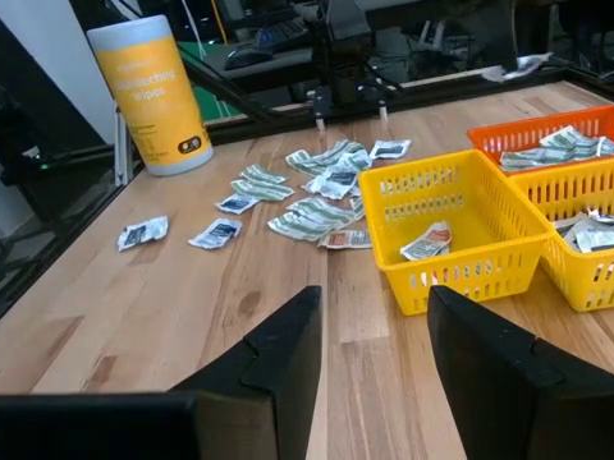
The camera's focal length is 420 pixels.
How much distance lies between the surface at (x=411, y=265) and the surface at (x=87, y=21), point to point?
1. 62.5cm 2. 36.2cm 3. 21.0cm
1

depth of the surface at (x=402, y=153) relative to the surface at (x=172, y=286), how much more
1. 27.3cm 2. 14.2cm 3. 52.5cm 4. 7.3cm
2

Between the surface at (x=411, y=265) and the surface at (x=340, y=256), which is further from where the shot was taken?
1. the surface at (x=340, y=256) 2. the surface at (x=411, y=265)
1

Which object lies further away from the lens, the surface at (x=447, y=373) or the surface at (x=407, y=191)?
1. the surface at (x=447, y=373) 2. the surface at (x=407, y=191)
2

